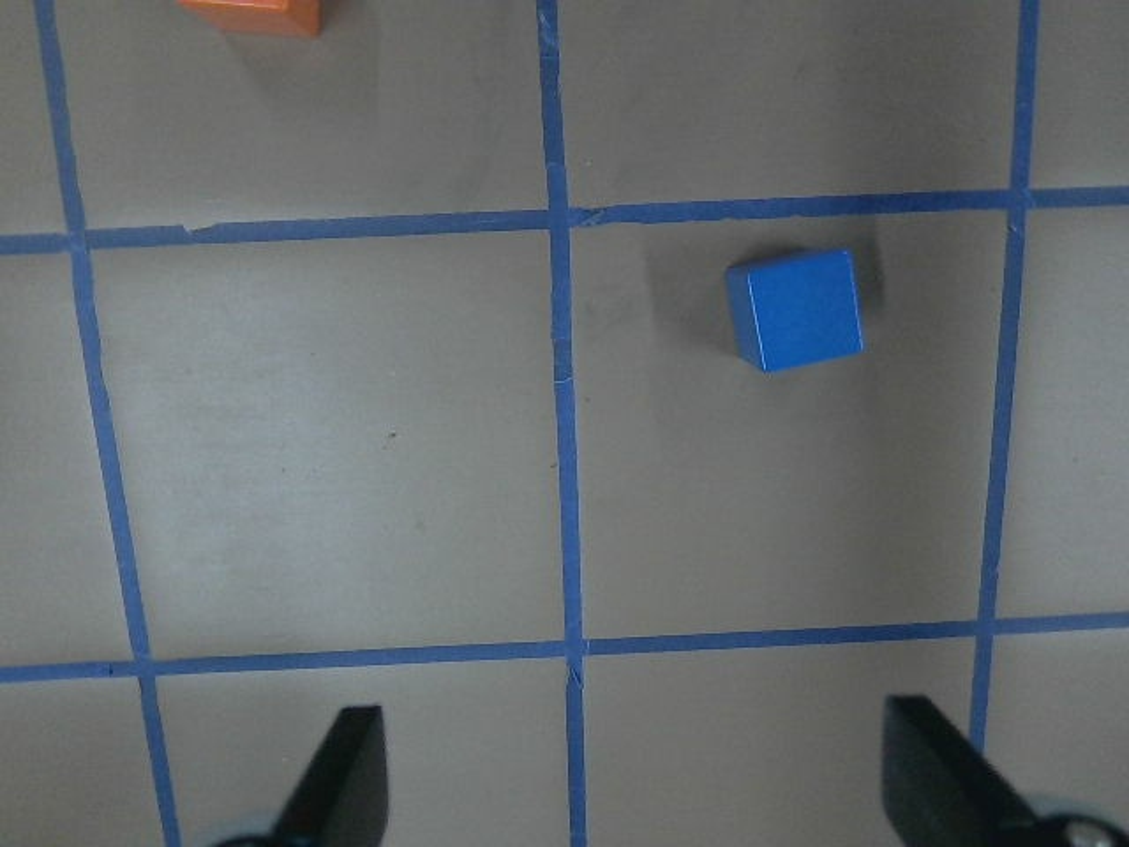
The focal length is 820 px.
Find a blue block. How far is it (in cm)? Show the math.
Pixel: (794, 304)
Edges: (735, 323), (856, 298)
Span in the image = sqrt((856 - 735)^2 + (323 - 298)^2) = 124 px
True span ≈ 5.8 cm
Distance from the camera = focal length * true span / span in the image = 820 * 5.8 / 124 = 38.4 cm
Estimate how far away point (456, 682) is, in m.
0.474
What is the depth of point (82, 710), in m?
0.472
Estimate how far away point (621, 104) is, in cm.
40.8
